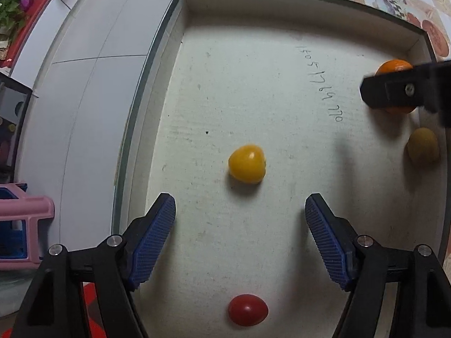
- estimated width of the small yellow tomato-like fruit at (247,163): 0.8 inches
- line length the dull olive-yellow round fruit at (423,145) to the small red cherry tomato at (248,309): 6.1 inches
